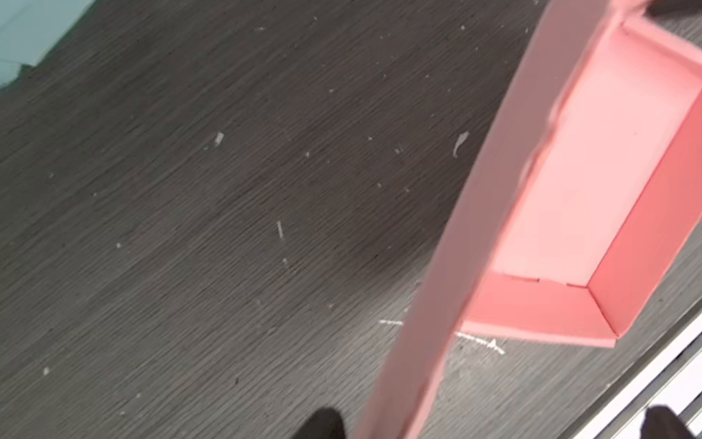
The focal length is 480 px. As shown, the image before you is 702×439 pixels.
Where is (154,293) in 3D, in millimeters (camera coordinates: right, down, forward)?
(-99, 35, 303)

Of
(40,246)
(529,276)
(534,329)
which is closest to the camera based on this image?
(534,329)

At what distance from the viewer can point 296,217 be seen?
294mm

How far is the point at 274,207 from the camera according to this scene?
29.4 cm

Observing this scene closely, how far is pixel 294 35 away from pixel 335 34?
0.023 meters

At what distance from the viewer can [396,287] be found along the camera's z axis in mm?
294

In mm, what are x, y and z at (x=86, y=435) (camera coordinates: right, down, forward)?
(-130, 103, 310)

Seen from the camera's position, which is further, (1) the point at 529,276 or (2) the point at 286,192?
(2) the point at 286,192

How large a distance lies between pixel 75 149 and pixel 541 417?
0.982ft

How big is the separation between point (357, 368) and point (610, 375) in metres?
0.159

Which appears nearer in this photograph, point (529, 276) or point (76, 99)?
point (529, 276)

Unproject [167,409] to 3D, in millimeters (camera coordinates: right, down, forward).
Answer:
(-92, 94, 307)

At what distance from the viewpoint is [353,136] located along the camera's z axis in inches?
11.34

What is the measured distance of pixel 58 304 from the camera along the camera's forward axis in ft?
1.004

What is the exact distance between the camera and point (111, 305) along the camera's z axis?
0.999ft

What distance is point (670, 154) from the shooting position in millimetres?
212

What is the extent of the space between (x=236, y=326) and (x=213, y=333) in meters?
0.012

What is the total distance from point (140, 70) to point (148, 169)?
0.050 meters

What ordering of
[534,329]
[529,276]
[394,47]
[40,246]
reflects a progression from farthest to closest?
[40,246] > [394,47] > [529,276] > [534,329]

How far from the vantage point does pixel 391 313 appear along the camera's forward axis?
0.968ft

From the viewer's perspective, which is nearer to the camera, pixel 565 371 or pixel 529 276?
pixel 529 276

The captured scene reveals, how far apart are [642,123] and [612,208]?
0.154 ft

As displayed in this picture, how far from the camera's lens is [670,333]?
11.18 inches
